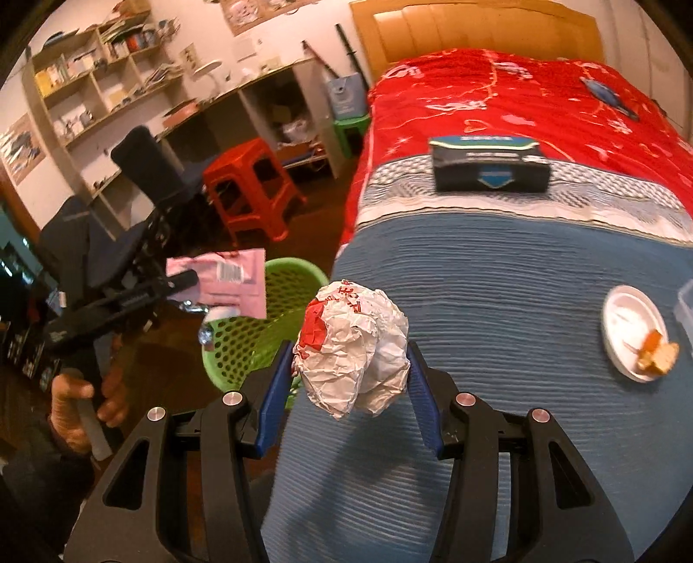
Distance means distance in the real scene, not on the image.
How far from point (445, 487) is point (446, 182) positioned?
13.48 inches

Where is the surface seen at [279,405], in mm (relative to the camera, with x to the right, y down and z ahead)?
(-24, 43, 83)

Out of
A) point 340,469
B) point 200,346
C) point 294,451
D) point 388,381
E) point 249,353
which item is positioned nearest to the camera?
point 388,381

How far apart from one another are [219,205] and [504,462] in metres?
1.409

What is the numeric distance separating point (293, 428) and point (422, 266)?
0.206m

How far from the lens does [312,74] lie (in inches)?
49.04

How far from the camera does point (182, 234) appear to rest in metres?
1.500

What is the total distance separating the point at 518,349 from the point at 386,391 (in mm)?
135

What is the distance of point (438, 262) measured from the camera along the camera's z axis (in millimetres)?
257

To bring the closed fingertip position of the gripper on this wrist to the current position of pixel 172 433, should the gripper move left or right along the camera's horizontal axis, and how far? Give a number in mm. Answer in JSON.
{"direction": "left", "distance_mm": 52}

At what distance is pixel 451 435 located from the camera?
0.061 meters

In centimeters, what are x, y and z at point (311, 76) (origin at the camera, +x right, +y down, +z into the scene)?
(-22.0, -120.3, 123.0)

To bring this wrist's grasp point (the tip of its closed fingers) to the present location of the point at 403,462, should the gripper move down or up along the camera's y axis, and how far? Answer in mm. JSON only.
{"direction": "down", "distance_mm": 89}

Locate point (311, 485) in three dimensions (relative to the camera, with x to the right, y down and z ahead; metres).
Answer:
(-0.029, 0.159, 0.159)

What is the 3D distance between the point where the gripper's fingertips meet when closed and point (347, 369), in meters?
0.034

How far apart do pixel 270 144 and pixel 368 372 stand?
1.656 m

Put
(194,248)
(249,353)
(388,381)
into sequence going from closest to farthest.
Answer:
(388,381) < (249,353) < (194,248)

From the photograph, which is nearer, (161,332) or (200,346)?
(200,346)

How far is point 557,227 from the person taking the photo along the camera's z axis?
235mm

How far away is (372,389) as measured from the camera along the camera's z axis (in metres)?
0.102

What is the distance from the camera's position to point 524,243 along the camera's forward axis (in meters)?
0.235

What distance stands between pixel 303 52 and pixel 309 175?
3.015ft

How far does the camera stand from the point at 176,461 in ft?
0.162

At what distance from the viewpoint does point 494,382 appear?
16.1cm

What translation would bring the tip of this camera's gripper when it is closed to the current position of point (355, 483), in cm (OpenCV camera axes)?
(0.4, 10.9, 2.0)

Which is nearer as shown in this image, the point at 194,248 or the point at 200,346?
the point at 200,346

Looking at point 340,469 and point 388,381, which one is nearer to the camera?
point 388,381
